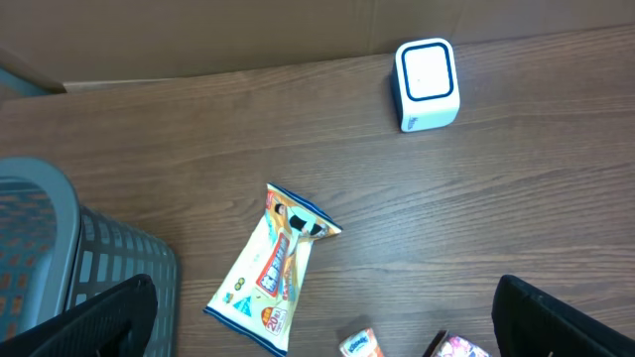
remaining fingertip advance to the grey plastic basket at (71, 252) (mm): 126
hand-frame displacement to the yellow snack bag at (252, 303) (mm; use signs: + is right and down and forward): -95, 292, 265
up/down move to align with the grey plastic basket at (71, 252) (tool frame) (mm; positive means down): 88
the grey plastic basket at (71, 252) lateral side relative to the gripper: left
